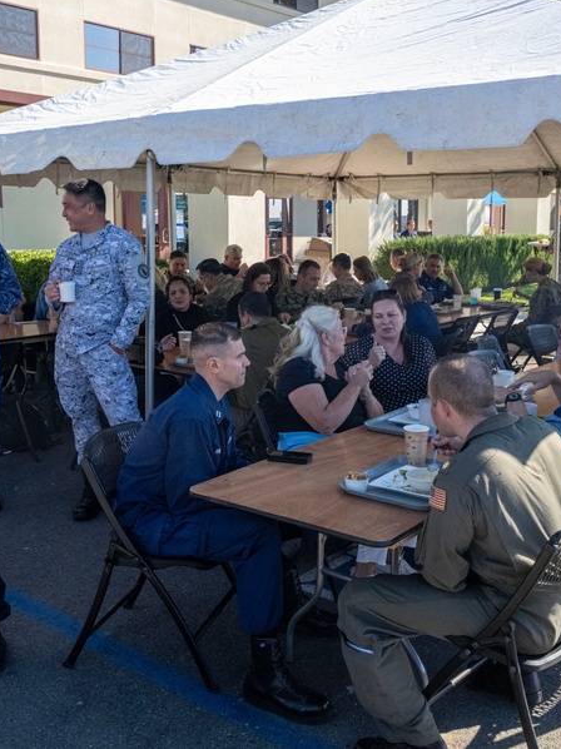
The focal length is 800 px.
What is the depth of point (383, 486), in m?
2.891
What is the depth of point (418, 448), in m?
3.184
